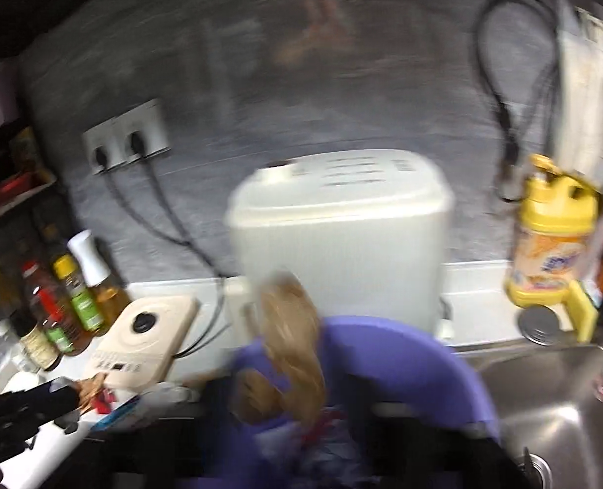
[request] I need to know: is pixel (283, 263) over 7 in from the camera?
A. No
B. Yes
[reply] B. Yes
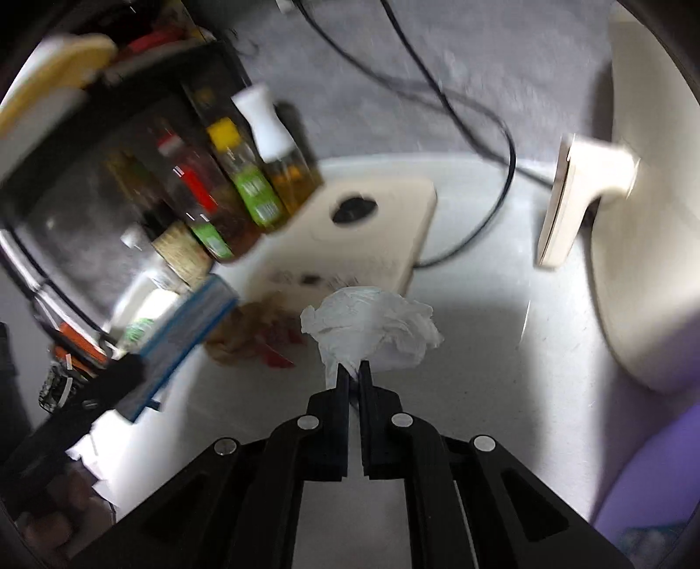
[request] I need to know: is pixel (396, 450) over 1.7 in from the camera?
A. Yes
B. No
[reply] A. Yes
